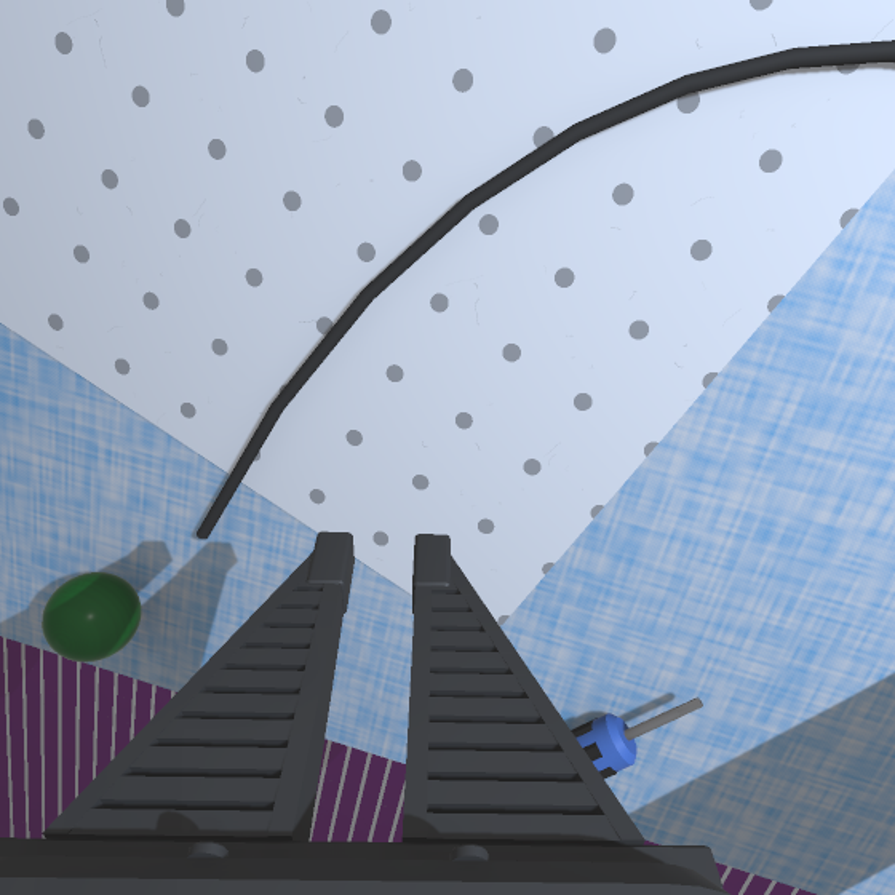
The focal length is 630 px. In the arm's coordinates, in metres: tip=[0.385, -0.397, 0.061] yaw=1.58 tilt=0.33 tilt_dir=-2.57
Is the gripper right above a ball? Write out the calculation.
Ball: at (91, 617)
Going straight down, the gripper lands at: (454, 420)
Gap right in the picture ≈ -0.150 m
Gap up in the picture ≈ -0.092 m
Picture right, in the arm's axes = (cos(yaw), sin(yaw)) = (cos(1.58), sin(1.58)) = (-0.009, 1.000)
Picture up, in the arm's axes = (-sin(yaw), cos(yaw)) = (-1.000, -0.009)
Move = gap right × picture right + gap up × picture up = -0.150 × (-0.009, 1.000) + (-0.092) × (-1.000, -0.009) = (0.093, -0.149) m
Goal = tip + move = (0.385, -0.397) + (0.093, -0.149) = (0.478, -0.546) m
Length of the move = √(0.093² + (-0.149)²) = 0.176 m
Lined up (within 0.02 m)? 0.176 ≥ 0.02, so no
